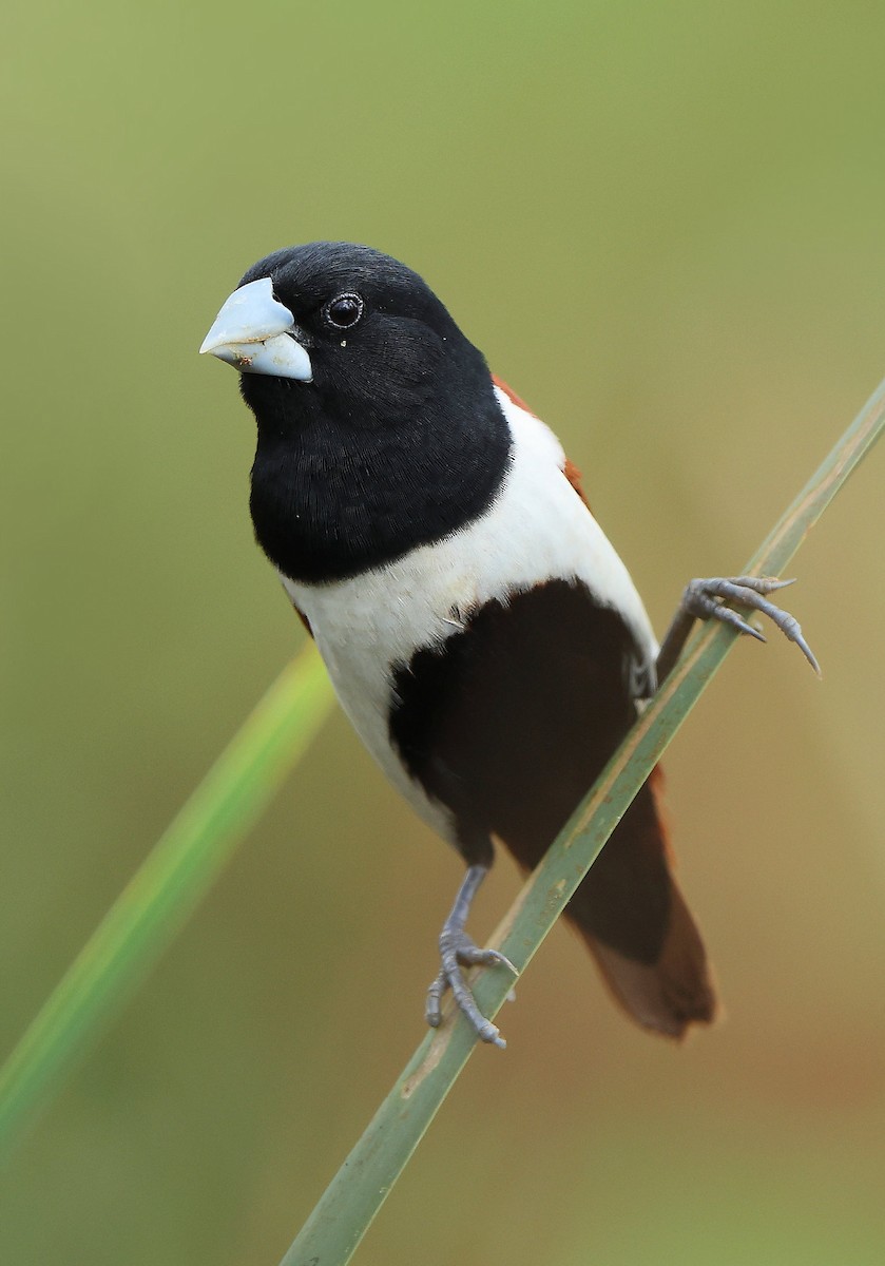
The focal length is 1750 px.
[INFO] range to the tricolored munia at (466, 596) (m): 0.20
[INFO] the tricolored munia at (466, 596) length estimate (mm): 103
